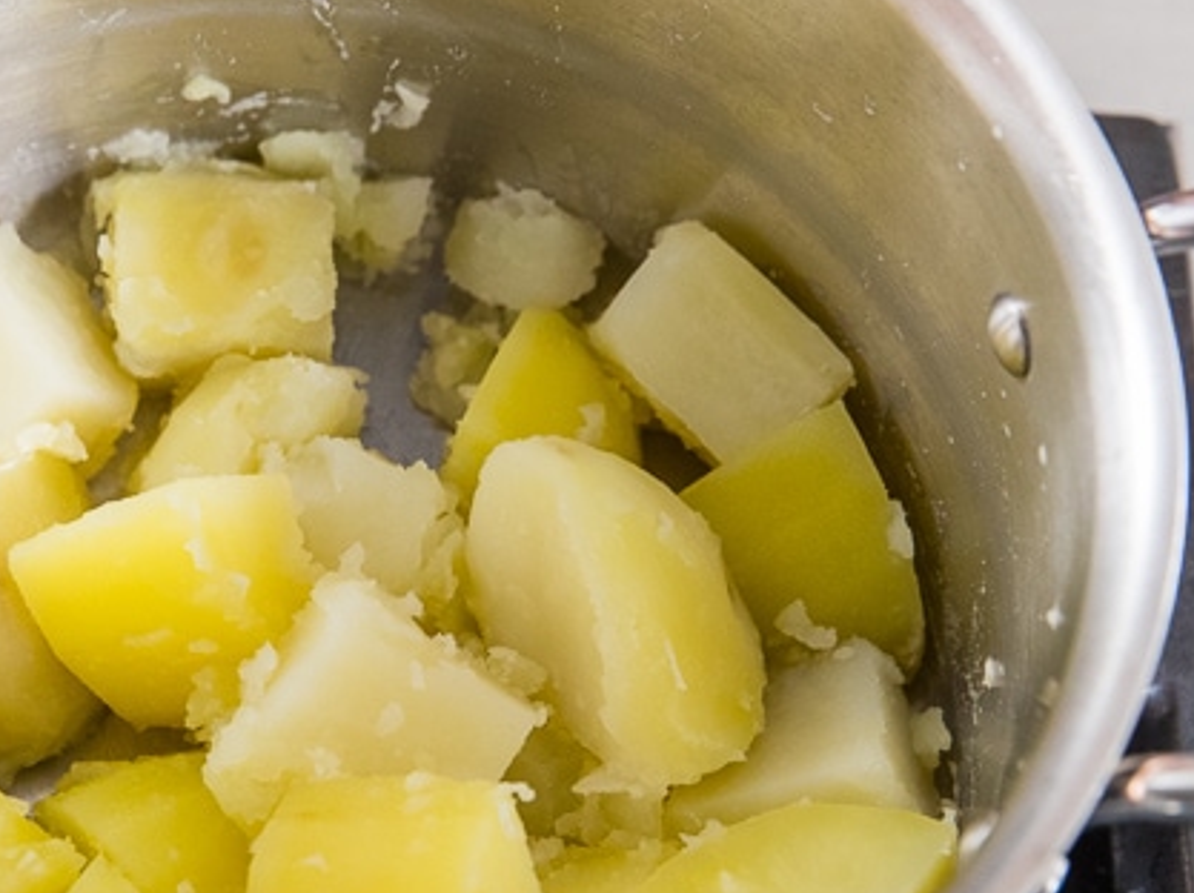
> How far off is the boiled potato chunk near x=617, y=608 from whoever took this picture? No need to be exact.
Its depth is about 0.45 m.
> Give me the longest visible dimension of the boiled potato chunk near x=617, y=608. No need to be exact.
That's around 0.06 m.
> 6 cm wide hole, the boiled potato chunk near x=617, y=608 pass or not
yes
